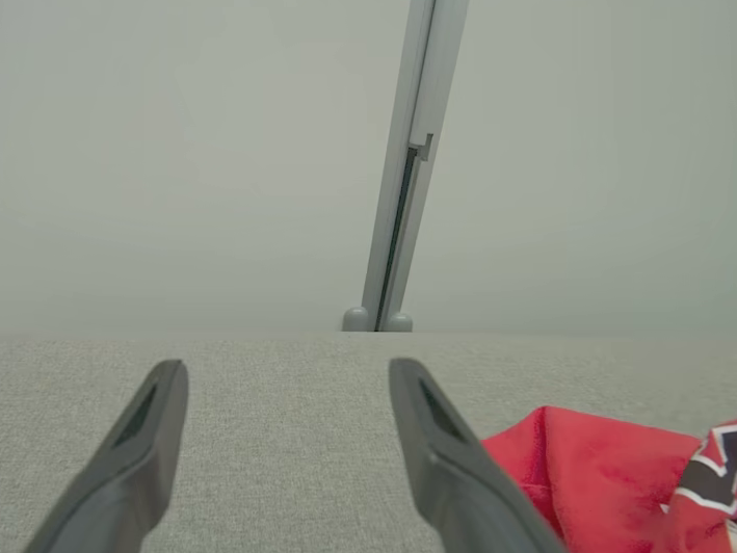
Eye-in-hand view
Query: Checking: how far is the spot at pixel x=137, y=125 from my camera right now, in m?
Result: Approximately 0.639 m.
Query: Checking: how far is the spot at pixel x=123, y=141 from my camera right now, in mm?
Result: 641 mm.
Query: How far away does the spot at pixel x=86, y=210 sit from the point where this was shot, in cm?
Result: About 66.1 cm from the camera.
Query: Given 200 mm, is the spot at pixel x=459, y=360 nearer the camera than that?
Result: nope
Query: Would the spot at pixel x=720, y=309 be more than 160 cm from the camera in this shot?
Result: nope
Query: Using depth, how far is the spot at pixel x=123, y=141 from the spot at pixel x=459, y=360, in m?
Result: Around 0.500 m.
